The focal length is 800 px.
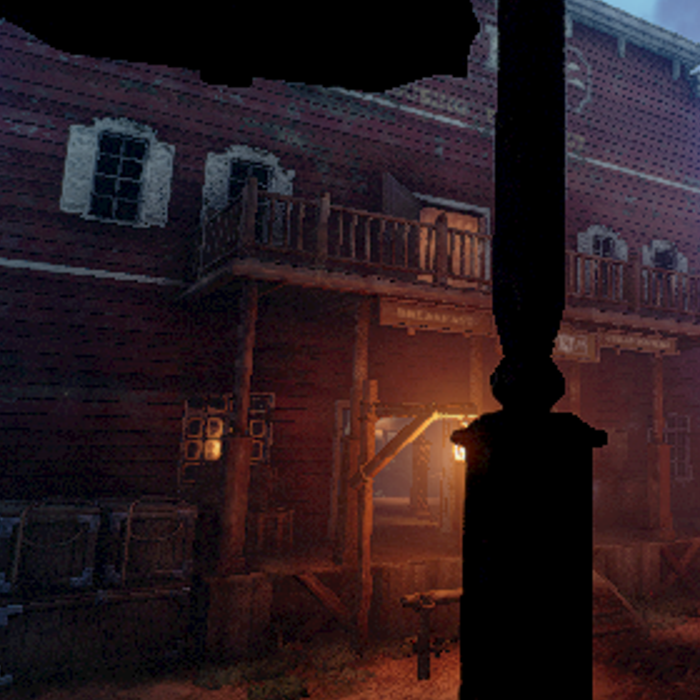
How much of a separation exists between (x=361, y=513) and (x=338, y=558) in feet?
3.67

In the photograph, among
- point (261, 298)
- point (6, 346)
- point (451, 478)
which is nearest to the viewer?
point (6, 346)

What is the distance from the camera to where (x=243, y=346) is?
11.0m

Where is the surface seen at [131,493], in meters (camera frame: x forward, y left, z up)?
(13.00, 3.08, -2.06)

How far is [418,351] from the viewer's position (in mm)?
15142

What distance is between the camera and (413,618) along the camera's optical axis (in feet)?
37.5

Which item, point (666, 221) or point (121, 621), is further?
point (666, 221)

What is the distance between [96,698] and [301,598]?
2702mm

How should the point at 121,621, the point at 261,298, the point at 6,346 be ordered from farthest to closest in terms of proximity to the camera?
the point at 261,298 → the point at 6,346 → the point at 121,621

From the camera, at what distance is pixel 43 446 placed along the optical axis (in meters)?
12.6

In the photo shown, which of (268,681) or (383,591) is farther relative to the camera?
(383,591)

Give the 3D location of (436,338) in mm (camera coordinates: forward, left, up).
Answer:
(15327, -1700, 231)

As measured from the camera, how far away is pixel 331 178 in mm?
14700

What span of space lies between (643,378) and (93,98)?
40.4 ft

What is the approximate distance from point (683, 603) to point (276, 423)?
727 centimetres

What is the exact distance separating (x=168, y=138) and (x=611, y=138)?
32.7 ft

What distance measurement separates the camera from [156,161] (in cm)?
1341

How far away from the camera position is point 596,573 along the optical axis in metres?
11.9

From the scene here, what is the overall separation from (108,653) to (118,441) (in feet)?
11.7

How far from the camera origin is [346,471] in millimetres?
11438

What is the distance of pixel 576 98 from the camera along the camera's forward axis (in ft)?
57.0

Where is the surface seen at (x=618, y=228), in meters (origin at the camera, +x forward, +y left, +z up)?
(17.56, -6.21, 2.79)

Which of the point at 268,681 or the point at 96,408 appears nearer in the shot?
the point at 268,681
